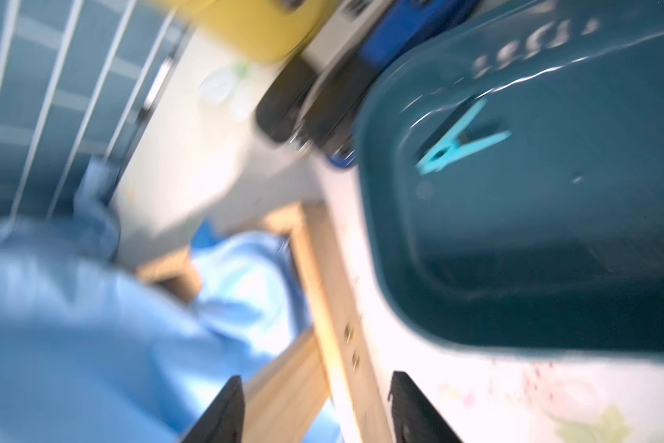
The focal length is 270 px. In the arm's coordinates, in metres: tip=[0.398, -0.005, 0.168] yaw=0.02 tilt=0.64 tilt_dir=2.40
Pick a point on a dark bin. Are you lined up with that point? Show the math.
Dark bin: pixel (550, 251)
Going straight down, the gripper lands at: (399, 287)
Error right in the image ≈ 0.097 m
Error up in the image ≈ 0.035 m
Image right, in the arm's axes = (cos(yaw), sin(yaw)) = (cos(0.02), sin(0.02)) = (1.000, 0.020)
Image up, in the arm's axes = (-sin(yaw), cos(yaw)) = (-0.020, 1.000)
Move = error right × image right + error up × image up = 0.097 × (1.000, 0.020) + 0.035 × (-0.020, 1.000) = (0.096, 0.037) m
Target = tip + move = (0.398, -0.005) + (0.096, 0.037) = (0.494, 0.032) m
Distance to move = √(0.096² + 0.037²) = 0.103 m
Lined up (within 0.02 m)? 0.103 ≥ 0.02, so no
